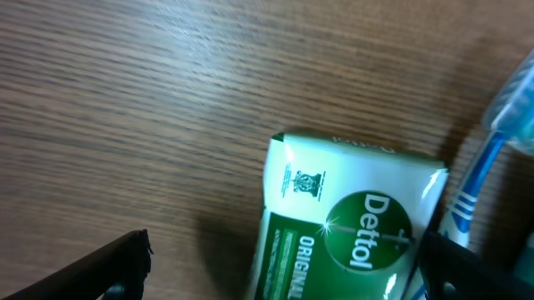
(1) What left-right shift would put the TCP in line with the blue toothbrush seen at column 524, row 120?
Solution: 3.1 in to the right.
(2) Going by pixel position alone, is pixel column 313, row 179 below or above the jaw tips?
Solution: Above.
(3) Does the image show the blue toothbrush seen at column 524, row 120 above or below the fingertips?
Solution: Above.
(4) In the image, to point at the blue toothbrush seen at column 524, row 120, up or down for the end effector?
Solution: Up.
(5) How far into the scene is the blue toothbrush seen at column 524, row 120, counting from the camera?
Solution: 3.7 in.
